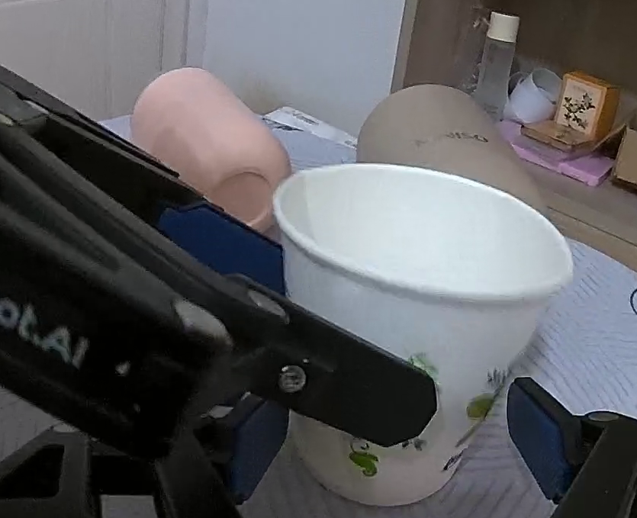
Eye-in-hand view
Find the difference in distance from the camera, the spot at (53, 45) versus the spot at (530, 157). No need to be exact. 49 cm
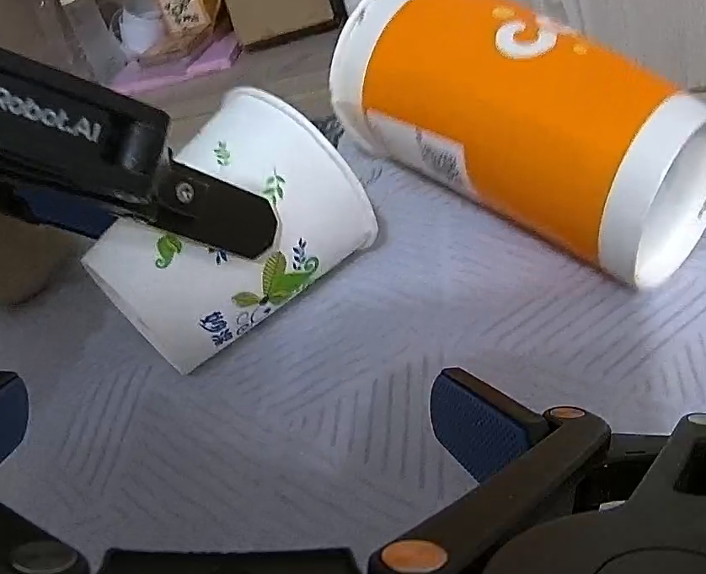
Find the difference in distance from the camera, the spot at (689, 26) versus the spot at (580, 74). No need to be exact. 29 cm
